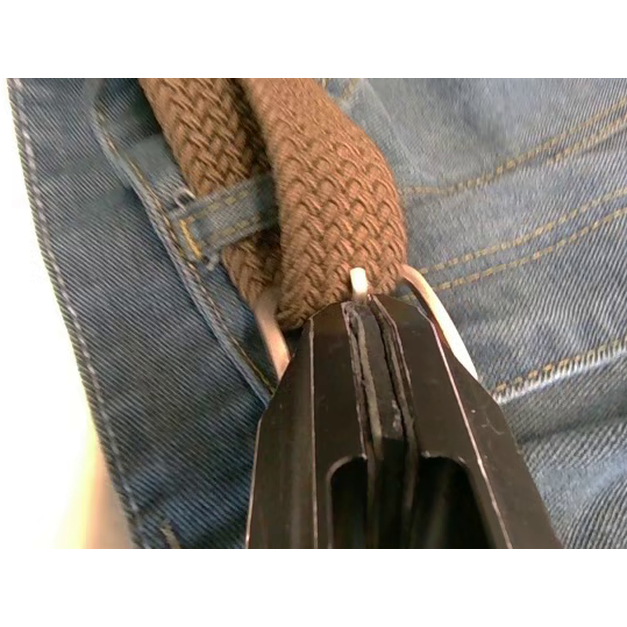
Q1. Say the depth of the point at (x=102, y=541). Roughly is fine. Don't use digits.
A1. Four inches

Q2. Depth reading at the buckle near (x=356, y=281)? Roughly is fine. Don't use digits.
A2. Four inches

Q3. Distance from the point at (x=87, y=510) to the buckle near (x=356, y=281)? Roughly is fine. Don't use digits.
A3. Three inches

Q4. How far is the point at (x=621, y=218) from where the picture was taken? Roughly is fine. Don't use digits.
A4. Five inches

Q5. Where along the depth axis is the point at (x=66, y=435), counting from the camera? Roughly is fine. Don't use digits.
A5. Four inches

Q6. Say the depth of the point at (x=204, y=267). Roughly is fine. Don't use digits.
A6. Five inches

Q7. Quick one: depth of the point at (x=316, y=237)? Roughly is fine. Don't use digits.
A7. Four inches

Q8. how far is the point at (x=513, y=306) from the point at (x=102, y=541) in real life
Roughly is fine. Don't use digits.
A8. Four inches

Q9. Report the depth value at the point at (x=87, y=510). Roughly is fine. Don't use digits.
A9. Four inches

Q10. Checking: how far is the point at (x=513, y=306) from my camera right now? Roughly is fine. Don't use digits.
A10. Four inches

